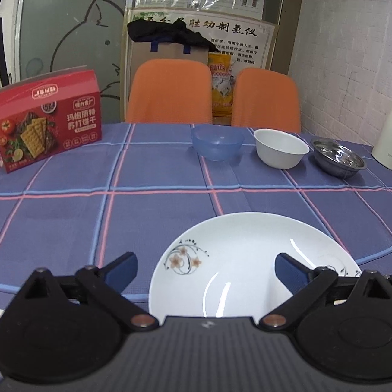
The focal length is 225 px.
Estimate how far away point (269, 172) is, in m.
0.410
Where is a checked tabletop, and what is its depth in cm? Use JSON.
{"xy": [82, 211], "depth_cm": 26.6}
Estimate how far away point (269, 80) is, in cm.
96.2
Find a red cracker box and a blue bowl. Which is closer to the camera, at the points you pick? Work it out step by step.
Red cracker box: at (48, 119), depth ~ 32.3 cm
Blue bowl: at (217, 146), depth ~ 38.3 cm
Comparison: 32.3 < 38.3
Closer to the camera: red cracker box
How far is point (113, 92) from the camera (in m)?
1.274
